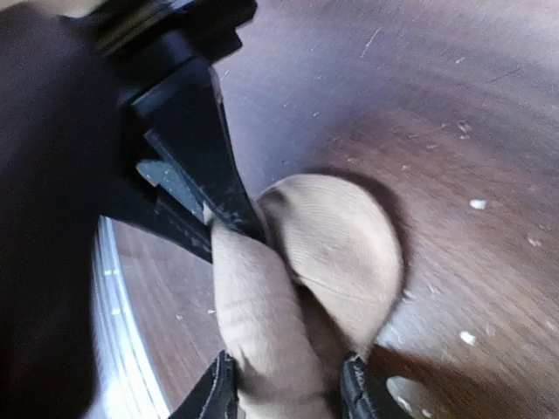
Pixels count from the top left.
* **point (311, 297) distance from lens:** 10.1 centimetres
* **depth of point (465, 154):** 8.6 centimetres
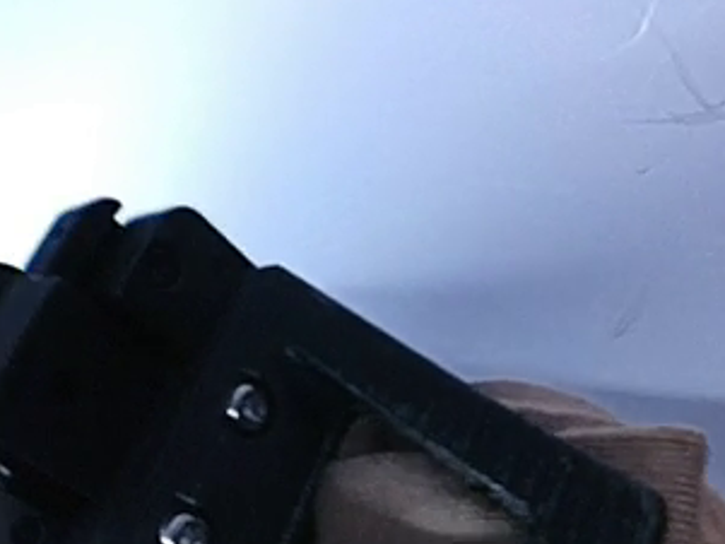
* **point (408, 241) distance from lens:** 57.2 centimetres
* **depth of point (237, 83):** 57.0 centimetres
